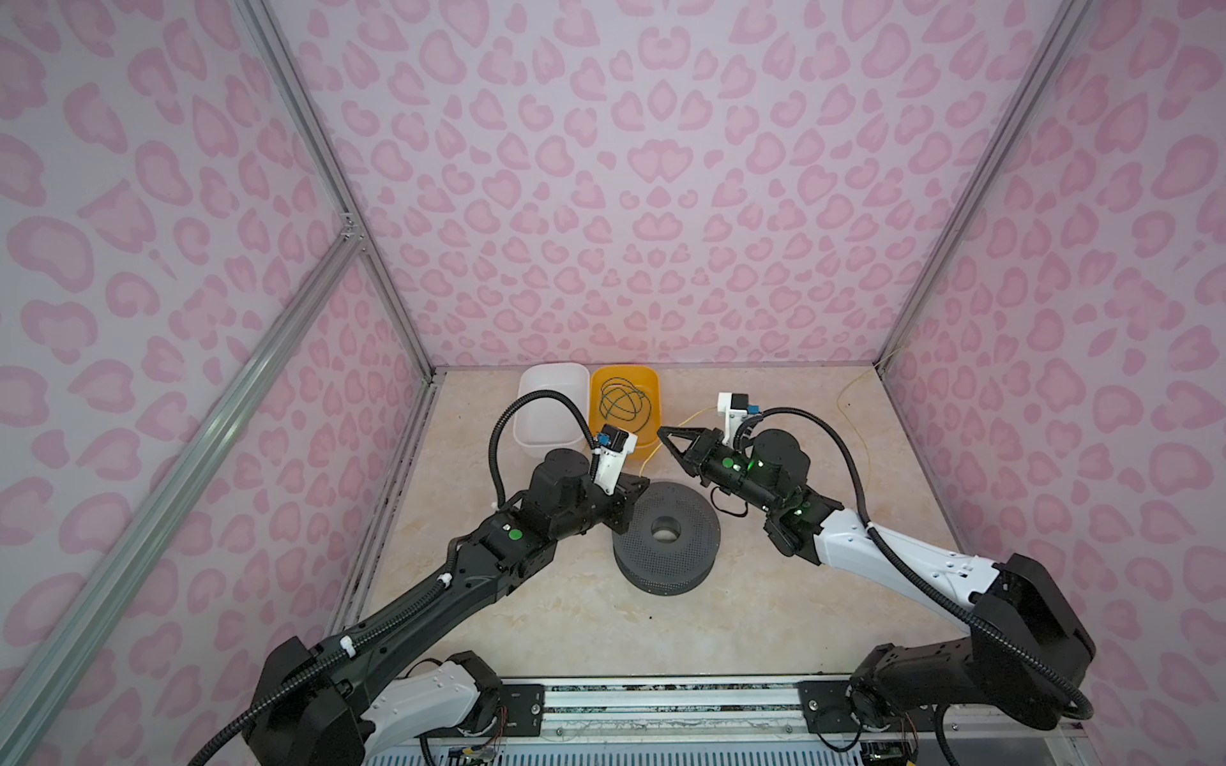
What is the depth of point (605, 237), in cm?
100.0
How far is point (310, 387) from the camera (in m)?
0.85
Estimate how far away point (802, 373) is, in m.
1.23
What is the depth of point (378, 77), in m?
0.78
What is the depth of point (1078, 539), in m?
0.74
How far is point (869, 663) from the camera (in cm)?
67.2
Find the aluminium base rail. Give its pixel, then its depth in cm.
(642, 722), 74.1 cm
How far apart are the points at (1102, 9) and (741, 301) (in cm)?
68.6
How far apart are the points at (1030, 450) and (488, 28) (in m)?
1.14
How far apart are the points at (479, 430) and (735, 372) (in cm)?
65.0
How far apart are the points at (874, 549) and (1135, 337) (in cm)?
50.8
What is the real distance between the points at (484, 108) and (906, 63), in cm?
69.8
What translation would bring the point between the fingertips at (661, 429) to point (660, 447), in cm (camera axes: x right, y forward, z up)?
-0.2, -1.4, -2.6
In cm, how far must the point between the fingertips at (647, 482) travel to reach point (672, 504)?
17.3
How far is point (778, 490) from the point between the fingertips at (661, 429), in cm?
21.4
